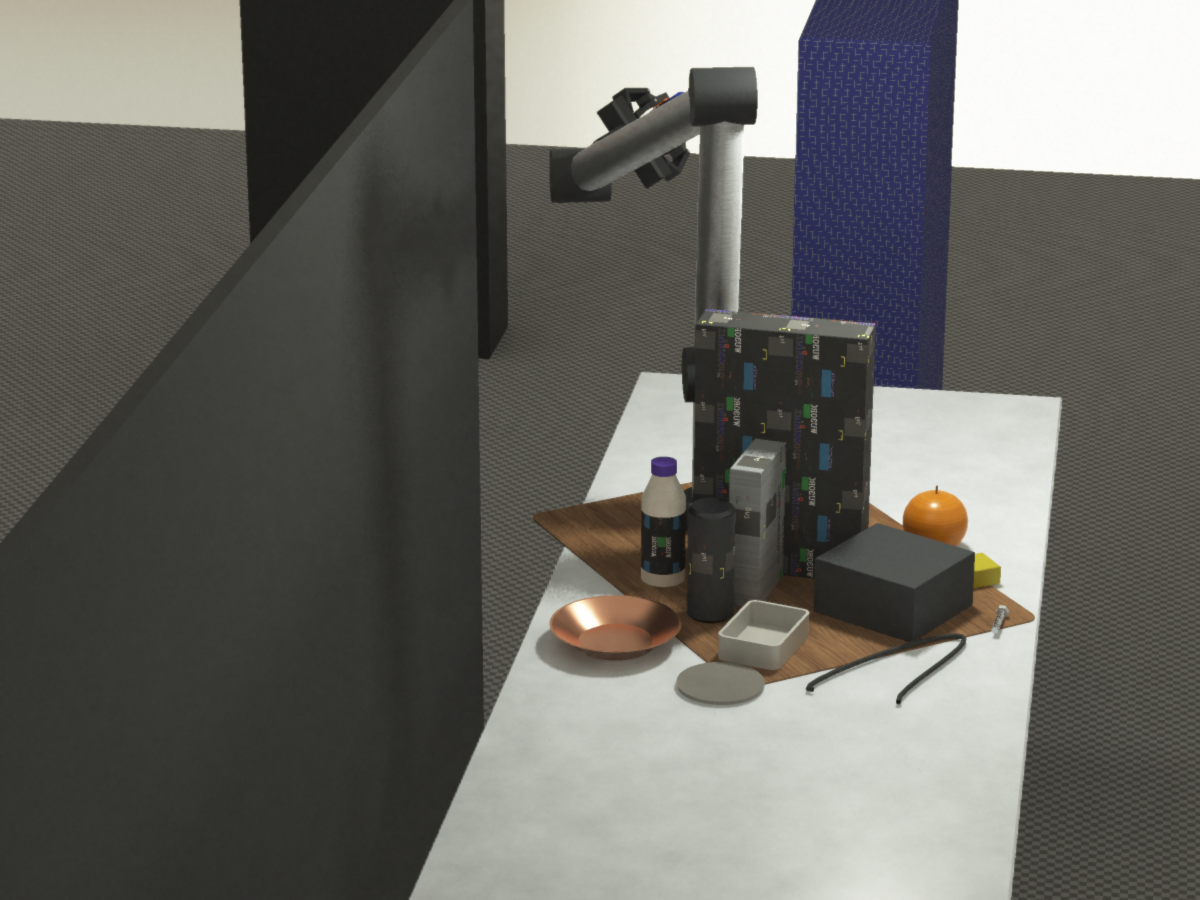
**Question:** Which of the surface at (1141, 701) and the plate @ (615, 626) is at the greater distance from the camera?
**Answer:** the surface at (1141, 701)

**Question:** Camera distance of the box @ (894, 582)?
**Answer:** about 3.56 m

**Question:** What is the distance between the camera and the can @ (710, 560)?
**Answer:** about 3.58 m

